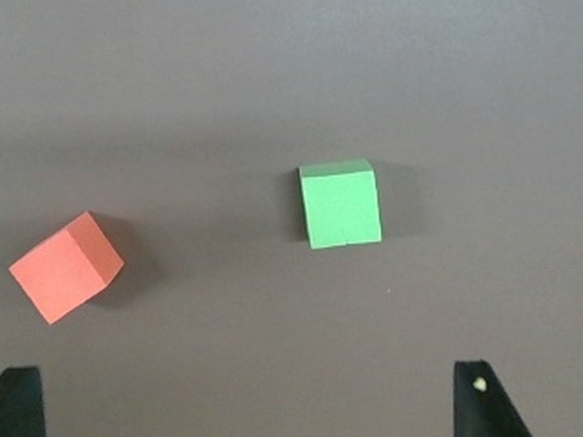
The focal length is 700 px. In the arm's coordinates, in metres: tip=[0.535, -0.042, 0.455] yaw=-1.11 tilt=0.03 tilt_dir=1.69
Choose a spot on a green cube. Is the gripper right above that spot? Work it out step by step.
Green cube: pixel (342, 213)
Where the gripper would land: (295, 131)
Offset right in the picture ≈ 0.037 m
Offset up in the picture ≈ -0.060 m
Picture right, in the arm's axes = (cos(yaw), sin(yaw)) = (cos(-1.11), sin(-1.11)) = (0.445, -0.896)
Picture up, in the arm's axes = (-sin(yaw), cos(yaw)) = (0.896, 0.445)
Move = offset right × picture right + offset up × picture up = 0.037 × (0.445, -0.896) + (-0.060) × (0.896, 0.445) = (-0.037, -0.060) m
New position = tip + move = (0.535, -0.042) + (-0.037, -0.060) = (0.498, -0.102) m
Length of the move = √((-0.037)² + (-0.060)²) = 0.070 m
Lined up (within 0.02 m)? 0.070 ≥ 0.02, so no
